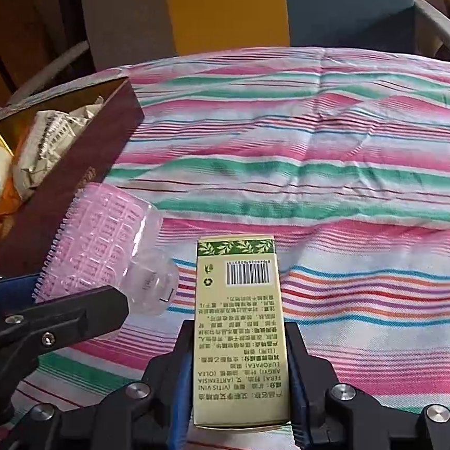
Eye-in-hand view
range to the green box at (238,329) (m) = 0.101
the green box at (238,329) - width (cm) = 2.9
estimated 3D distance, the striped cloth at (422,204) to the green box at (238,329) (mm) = 173
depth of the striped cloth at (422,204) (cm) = 20.0
